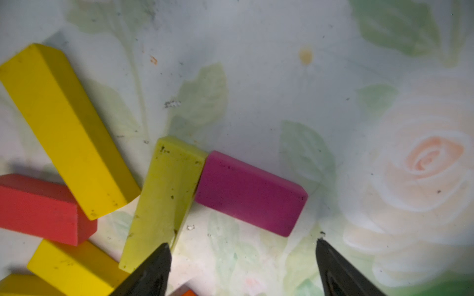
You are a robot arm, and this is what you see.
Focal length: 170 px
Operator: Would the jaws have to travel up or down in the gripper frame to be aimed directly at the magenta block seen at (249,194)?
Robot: up
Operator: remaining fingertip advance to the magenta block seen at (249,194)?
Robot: 1.2cm
